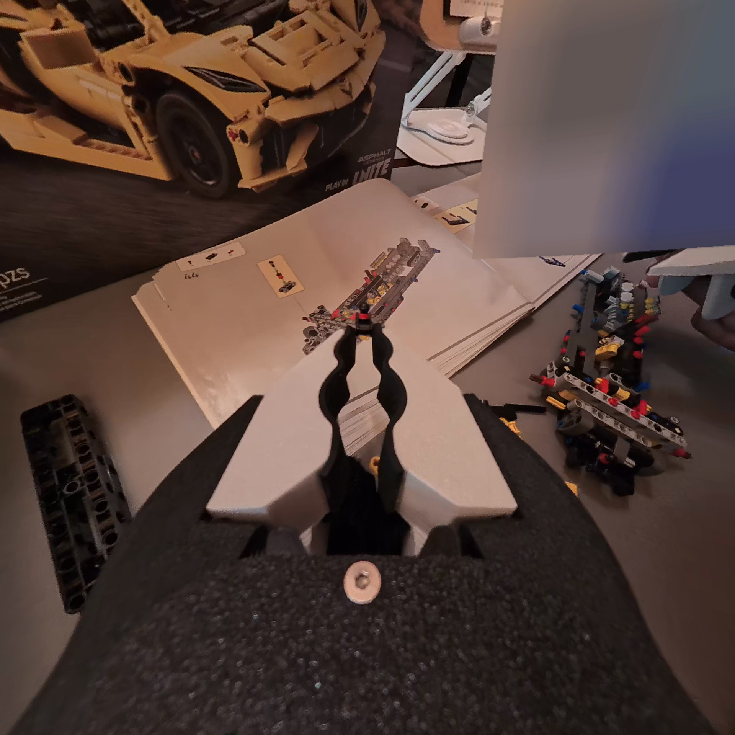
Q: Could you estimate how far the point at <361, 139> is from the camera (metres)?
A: 0.300 metres
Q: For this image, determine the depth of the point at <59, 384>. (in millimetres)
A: 186 millimetres
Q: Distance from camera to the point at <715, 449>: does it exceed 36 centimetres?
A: no
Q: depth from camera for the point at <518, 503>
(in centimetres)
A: 6.6 centimetres
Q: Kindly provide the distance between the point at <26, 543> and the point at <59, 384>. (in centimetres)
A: 8.8 centimetres
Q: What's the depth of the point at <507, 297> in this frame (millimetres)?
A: 273 millimetres
